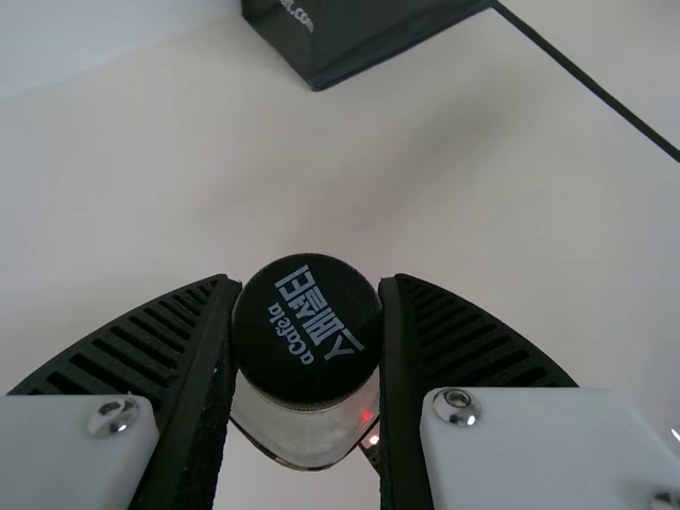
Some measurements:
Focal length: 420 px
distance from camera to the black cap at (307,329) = 4.1 inches
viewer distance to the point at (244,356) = 4.0 inches
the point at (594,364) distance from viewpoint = 13.1 inches
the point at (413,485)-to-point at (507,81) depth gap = 15.5 inches
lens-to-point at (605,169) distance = 16.7 inches
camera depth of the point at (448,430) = 2.6 inches
